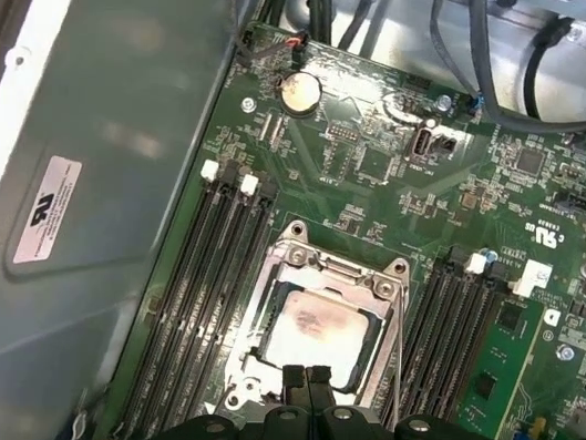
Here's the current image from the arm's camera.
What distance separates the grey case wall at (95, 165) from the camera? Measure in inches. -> 5.3 inches
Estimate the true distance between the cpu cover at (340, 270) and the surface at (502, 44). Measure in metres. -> 0.153 metres
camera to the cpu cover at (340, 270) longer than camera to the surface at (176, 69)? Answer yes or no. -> yes
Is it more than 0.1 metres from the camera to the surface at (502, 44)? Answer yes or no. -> yes
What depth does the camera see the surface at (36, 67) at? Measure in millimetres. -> 79 millimetres
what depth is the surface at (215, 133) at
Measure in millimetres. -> 228 millimetres
